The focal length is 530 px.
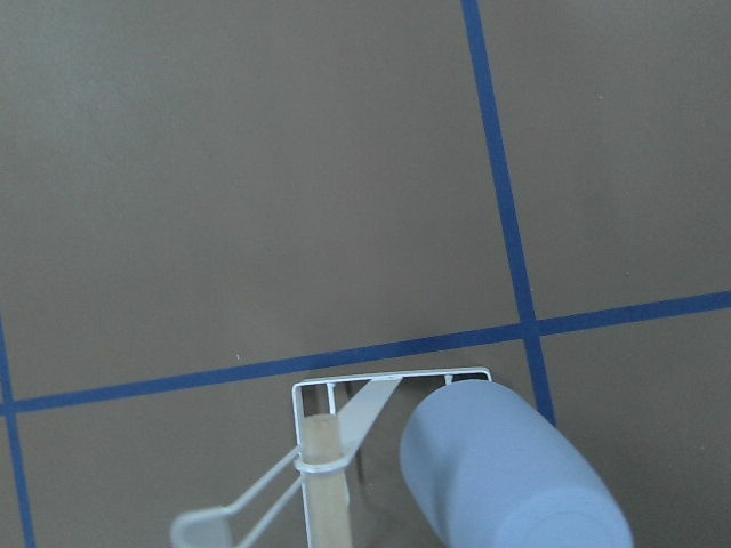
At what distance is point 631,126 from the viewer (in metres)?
0.331

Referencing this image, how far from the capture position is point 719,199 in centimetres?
32.0

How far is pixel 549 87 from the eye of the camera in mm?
341

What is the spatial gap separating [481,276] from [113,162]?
0.947 ft

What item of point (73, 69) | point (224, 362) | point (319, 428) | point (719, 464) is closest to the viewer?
point (319, 428)

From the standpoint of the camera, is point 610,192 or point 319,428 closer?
point 319,428

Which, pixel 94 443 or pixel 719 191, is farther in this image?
pixel 94 443

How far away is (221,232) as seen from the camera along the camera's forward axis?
15.25 inches

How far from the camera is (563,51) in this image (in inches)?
13.34

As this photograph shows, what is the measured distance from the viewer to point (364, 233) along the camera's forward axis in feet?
1.198

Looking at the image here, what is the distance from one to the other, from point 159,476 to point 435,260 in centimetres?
26.1

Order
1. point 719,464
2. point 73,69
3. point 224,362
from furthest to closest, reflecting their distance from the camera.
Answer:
1. point 73,69
2. point 224,362
3. point 719,464

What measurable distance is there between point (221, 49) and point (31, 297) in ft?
0.805

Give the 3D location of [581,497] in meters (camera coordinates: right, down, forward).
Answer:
(0.083, 0.085, 0.204)

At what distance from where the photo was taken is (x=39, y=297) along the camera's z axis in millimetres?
420

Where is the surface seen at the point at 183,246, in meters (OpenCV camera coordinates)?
(-0.135, -0.022, 0.394)

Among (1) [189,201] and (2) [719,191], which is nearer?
(2) [719,191]

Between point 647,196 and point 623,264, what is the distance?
0.044 m

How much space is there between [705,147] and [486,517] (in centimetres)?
26.2

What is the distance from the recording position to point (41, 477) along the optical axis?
41.9 cm

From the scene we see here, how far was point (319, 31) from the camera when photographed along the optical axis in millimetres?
372

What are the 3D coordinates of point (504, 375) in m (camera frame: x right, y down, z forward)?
(0.091, 0.065, 0.346)

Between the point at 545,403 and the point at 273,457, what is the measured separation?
7.51 inches
